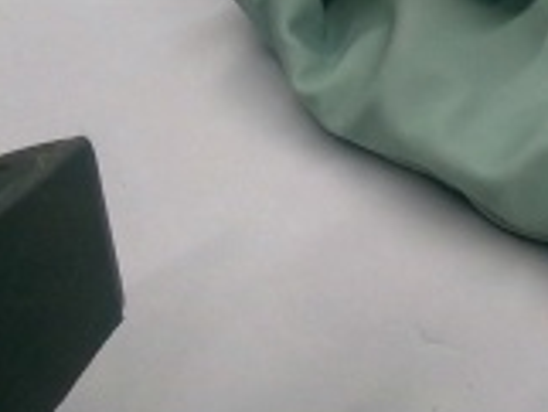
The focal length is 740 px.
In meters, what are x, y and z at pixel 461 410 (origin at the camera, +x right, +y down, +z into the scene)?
(0.032, 0.035, 0.122)

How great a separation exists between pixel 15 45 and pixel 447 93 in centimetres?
10.6

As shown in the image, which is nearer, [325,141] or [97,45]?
[325,141]

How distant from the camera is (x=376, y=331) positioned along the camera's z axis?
133 millimetres

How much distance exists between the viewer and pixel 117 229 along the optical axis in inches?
6.03

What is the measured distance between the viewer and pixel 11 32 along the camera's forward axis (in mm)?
196

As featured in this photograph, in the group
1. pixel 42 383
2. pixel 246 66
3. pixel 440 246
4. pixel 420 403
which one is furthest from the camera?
pixel 246 66

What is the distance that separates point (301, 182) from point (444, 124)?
34 mm

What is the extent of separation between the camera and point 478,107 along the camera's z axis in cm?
14.1

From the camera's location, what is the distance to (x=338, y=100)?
0.152 meters

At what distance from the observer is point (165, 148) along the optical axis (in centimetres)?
16.7

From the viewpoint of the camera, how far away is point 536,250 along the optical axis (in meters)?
0.142

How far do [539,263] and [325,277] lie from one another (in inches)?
1.68

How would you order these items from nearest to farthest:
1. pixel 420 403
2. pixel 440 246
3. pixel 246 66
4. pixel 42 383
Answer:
pixel 42 383
pixel 420 403
pixel 440 246
pixel 246 66

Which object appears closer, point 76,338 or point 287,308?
point 76,338

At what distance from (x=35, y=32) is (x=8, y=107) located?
2.7 cm

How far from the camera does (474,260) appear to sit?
0.466ft

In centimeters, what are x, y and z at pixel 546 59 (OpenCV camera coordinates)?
(5.7, -3.1, 14.7)

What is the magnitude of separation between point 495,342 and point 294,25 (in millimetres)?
78

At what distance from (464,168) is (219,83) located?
0.224ft

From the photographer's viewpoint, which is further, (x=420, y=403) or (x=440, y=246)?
(x=440, y=246)

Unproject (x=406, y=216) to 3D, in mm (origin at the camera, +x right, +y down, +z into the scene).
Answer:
(27, 2, 150)

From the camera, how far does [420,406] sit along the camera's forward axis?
0.123 metres
